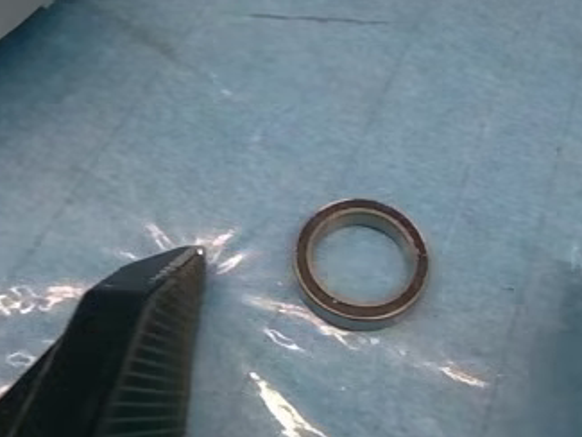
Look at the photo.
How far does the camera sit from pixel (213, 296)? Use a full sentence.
The camera is separated from pixel (213, 296) by 11.0 centimeters.
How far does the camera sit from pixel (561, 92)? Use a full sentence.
The camera is separated from pixel (561, 92) by 13.7 centimeters.
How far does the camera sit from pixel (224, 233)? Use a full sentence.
The camera is separated from pixel (224, 233) by 11.5 centimeters.
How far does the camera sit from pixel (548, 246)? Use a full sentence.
The camera is separated from pixel (548, 246) by 11.9 centimeters.
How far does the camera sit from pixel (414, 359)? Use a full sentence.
The camera is separated from pixel (414, 359) by 10.8 centimeters.
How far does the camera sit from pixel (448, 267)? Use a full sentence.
The camera is separated from pixel (448, 267) by 11.6 centimeters.
